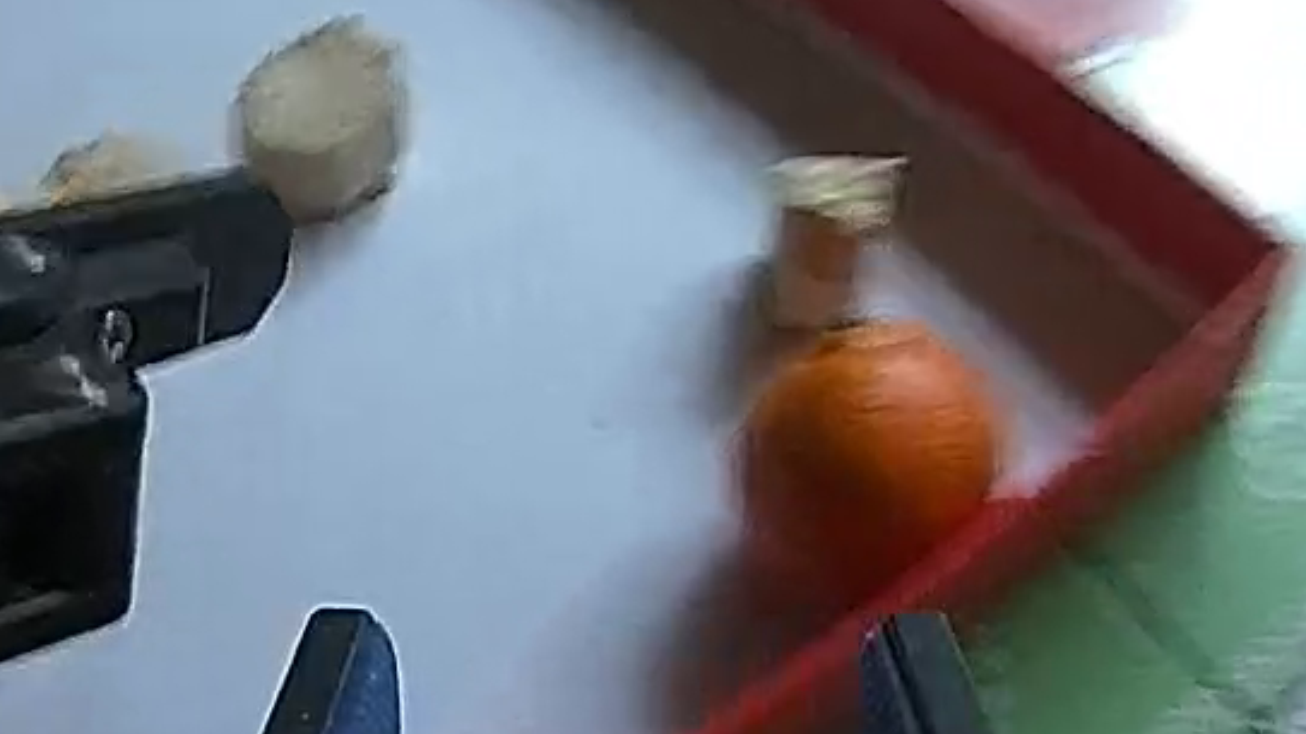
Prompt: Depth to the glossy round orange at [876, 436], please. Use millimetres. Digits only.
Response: 166

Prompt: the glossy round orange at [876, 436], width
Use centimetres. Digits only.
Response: 3.3

